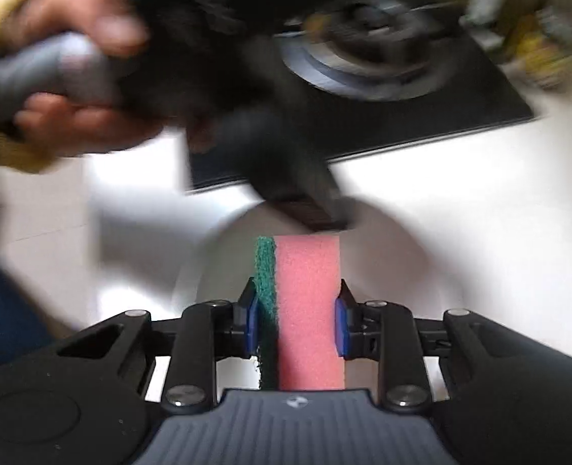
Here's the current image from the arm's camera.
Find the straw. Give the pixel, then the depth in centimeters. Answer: no straw visible
Where in the image can you see a sponge? Answer: <302, 309>
